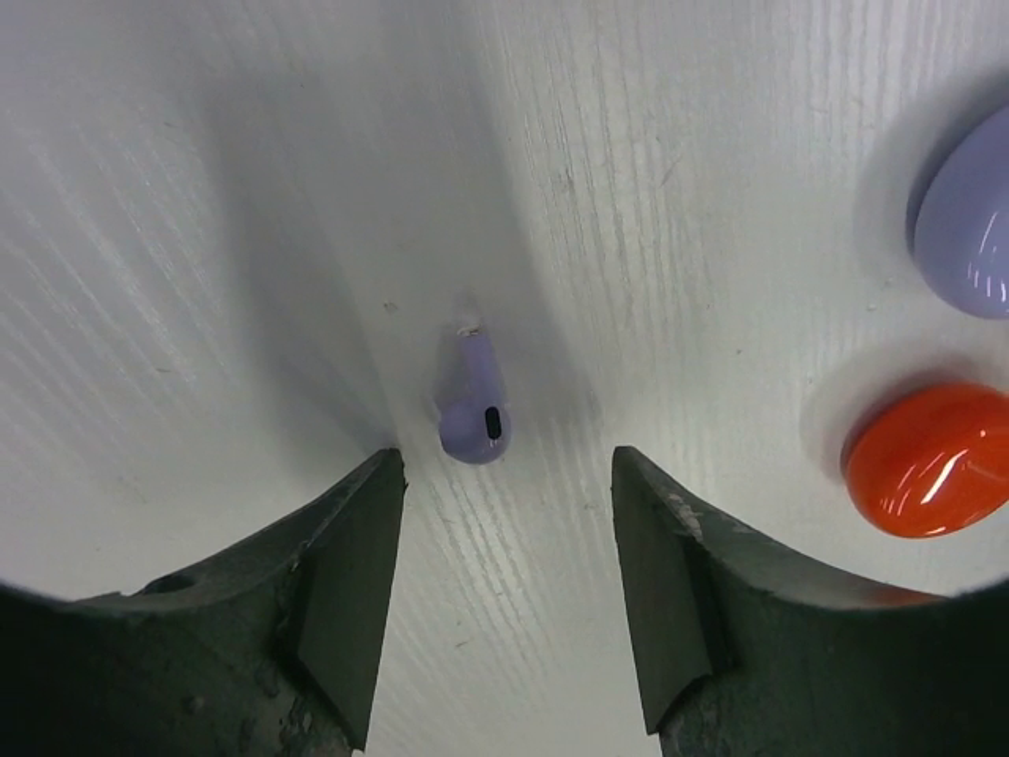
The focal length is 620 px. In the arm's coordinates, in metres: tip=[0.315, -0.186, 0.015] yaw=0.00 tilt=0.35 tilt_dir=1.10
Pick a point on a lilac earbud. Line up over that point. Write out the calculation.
Lilac earbud: at (475, 426)
Going straight down, the gripper lands at: (502, 448)
Error right in the image ≈ -0.007 m
Error up in the image ≈ 0.016 m
Image right, in the arm's axes = (cos(yaw), sin(yaw)) = (cos(0.00), sin(0.00)) = (1.000, 0.000)
Image up, in the arm's axes = (-sin(yaw), cos(yaw)) = (0.000, 1.000)
Move = error right × image right + error up × image up = -0.007 × (1.000, 0.000) + 0.016 × (0.000, 1.000) = (-0.007, 0.016) m
New position = tip + move = (0.315, -0.186) + (-0.007, 0.016) = (0.308, -0.170) m
Length of the move = √((-0.007)² + 0.016²) = 0.017 m
Lined up already (within 0.02 m)? 0.017 < 0.02, so yes
